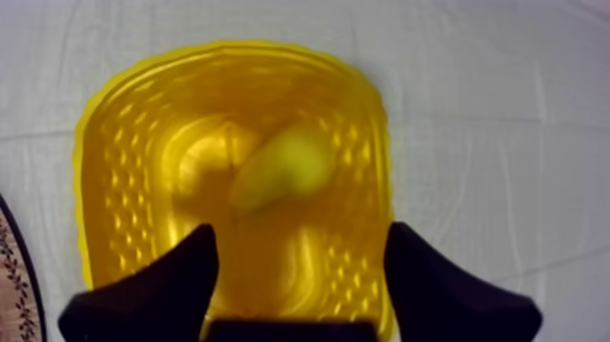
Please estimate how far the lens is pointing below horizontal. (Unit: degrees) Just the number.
80
